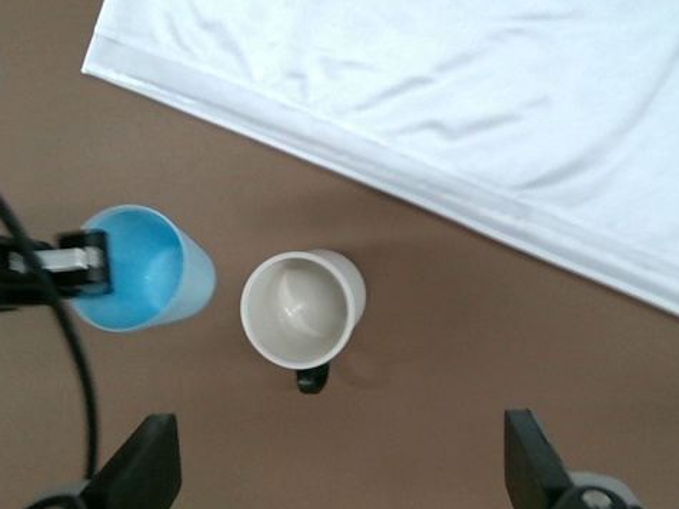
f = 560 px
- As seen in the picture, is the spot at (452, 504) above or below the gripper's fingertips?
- Below.
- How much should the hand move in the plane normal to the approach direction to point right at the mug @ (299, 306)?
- Left: 5.8 cm; down: 5.6 cm.
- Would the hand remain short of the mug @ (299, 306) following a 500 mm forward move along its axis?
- No.
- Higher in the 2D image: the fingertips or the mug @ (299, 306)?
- The mug @ (299, 306).
